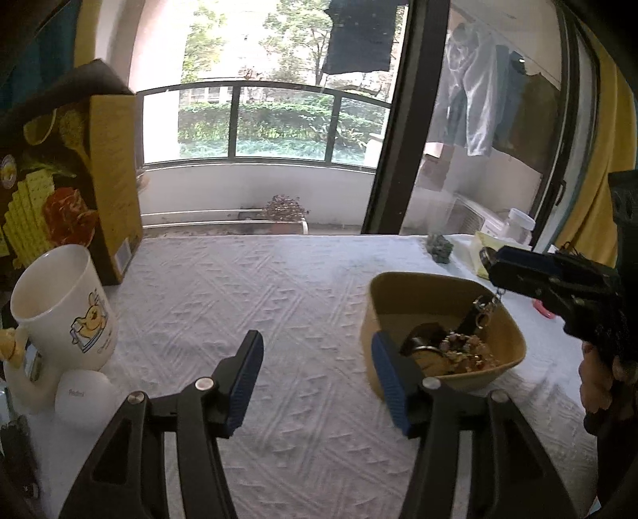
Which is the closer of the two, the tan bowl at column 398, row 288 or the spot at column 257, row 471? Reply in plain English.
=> Comparing how far the tan bowl at column 398, row 288 and the spot at column 257, row 471 are from the camera, the nearer is the spot at column 257, row 471.
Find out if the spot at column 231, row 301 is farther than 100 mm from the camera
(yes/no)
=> Yes
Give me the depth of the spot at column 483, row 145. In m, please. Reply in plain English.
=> The estimated depth of the spot at column 483, row 145 from the camera is 0.903 m.
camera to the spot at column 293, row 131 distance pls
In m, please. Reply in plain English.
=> The depth of the spot at column 293, row 131 is 1.626 m.
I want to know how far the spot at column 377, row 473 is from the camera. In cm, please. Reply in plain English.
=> Measured from the camera, the spot at column 377, row 473 is 12.6 cm away.
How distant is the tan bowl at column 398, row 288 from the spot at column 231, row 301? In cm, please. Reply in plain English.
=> Measured point to point, the spot at column 231, row 301 and the tan bowl at column 398, row 288 are 17.0 cm apart.
